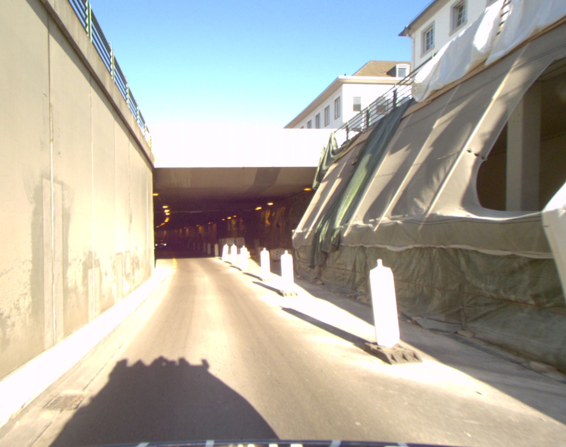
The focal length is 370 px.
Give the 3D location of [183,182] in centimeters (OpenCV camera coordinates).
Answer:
(-513, -203, 1827)

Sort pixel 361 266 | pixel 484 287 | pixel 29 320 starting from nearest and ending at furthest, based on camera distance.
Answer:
pixel 29 320 → pixel 484 287 → pixel 361 266

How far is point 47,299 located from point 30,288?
567mm

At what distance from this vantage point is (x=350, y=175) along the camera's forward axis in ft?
47.4

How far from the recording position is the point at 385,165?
1118 centimetres

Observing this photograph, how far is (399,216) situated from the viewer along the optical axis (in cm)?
885

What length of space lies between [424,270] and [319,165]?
11490mm

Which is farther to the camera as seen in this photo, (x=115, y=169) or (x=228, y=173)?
(x=228, y=173)

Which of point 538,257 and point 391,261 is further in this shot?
point 391,261

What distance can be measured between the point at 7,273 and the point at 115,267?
5.16m

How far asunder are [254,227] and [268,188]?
18737mm

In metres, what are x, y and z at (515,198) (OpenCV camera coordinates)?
(4.70, -0.47, 9.03)

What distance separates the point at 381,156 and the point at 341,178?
2826 millimetres

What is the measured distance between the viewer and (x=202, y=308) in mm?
9585

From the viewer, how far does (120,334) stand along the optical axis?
6653 mm

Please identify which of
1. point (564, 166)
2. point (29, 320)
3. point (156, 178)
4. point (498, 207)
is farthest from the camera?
point (156, 178)

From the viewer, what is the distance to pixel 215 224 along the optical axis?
6488 centimetres

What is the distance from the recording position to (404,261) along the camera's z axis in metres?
8.27

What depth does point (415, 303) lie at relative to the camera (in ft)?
25.7

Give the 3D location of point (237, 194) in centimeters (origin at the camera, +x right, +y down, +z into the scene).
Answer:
(-301, -174, 2303)

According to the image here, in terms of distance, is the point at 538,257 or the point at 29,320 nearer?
the point at 29,320

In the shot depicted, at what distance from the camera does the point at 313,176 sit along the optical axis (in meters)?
19.3

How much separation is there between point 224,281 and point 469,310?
34.2 ft
